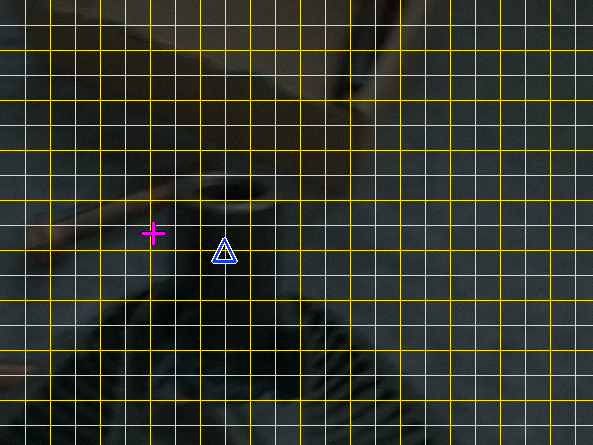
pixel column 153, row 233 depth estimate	9.9 inches.
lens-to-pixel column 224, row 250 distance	4.0 inches.
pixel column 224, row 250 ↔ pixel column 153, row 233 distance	6.1 inches.
